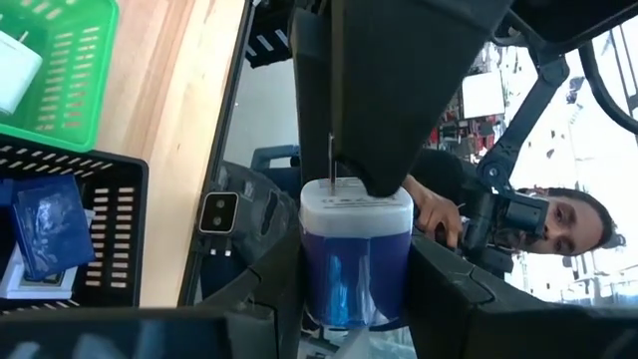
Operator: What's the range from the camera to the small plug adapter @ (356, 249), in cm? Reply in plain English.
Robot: That's 7.9 centimetres.
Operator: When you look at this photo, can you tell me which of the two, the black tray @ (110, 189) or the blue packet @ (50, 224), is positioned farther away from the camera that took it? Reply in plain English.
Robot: The black tray is more distant.
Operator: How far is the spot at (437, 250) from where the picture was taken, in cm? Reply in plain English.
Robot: Its depth is about 8.5 centimetres.
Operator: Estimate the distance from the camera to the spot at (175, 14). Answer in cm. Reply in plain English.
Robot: 33.7 centimetres from the camera.
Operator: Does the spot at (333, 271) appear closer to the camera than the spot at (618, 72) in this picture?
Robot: yes
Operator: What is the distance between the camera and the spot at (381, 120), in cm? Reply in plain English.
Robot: Approximately 5.8 centimetres.
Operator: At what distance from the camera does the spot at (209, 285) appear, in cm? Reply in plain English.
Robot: Roughly 35.2 centimetres from the viewpoint.
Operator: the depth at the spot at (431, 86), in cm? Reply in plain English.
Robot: 5.7 centimetres from the camera.
